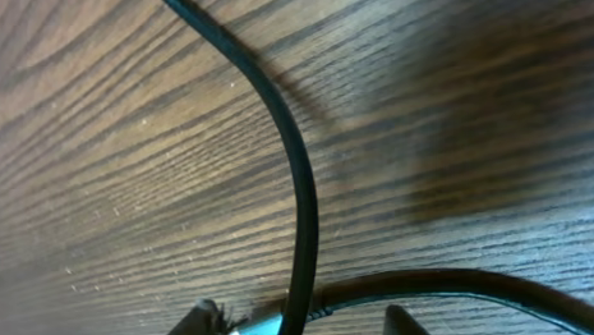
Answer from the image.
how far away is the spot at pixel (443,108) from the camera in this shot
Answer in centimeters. 9.9 centimeters.
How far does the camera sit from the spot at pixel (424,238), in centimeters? 11.4 centimeters.
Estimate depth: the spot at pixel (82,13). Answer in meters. 0.140 meters.
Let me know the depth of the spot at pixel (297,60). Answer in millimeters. 112 millimeters.
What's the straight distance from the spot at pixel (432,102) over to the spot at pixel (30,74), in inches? 6.0 inches.
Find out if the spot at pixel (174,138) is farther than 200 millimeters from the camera No.
